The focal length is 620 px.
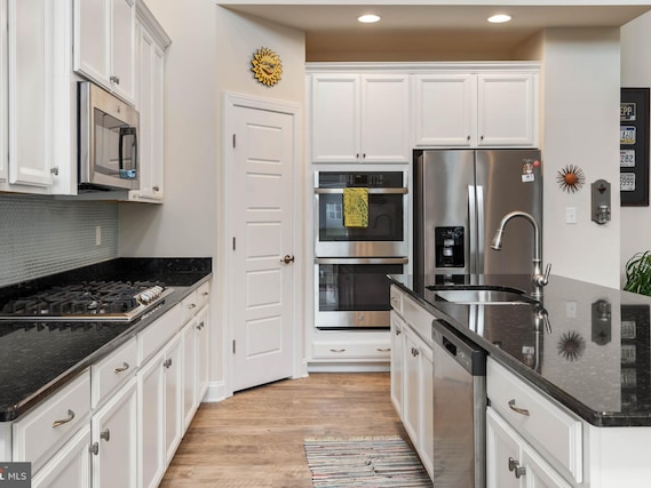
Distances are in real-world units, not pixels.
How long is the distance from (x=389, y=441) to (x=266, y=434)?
690 millimetres

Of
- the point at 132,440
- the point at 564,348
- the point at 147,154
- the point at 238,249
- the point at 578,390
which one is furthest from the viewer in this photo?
the point at 238,249

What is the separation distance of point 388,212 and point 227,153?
1.31 m

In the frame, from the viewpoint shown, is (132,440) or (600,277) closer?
(132,440)

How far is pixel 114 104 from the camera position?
8.73 feet

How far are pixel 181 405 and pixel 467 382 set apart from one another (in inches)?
65.5

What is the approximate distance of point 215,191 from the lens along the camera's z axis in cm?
418

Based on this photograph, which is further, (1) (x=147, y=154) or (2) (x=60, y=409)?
(1) (x=147, y=154)

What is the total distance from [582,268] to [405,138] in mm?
1670

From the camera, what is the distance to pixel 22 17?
1.94 metres

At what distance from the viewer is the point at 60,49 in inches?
86.8

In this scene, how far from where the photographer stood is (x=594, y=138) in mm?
4732

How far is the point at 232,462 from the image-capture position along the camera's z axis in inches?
122

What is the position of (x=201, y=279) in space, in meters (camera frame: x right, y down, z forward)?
(-0.74, 0.21, 3.73)

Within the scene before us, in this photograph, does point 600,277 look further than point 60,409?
Yes

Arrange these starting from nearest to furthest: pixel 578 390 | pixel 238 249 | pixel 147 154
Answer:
pixel 578 390, pixel 147 154, pixel 238 249

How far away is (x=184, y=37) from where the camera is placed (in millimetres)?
4145

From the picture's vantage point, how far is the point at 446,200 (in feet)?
15.0

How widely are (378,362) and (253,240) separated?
1.40 meters

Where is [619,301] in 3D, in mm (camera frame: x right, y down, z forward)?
(1142, 222, 2436)

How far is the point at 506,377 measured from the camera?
162cm

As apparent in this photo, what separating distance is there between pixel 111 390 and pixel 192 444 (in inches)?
63.5

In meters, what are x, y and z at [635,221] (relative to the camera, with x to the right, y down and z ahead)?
(2.63, -0.19, 5.32)
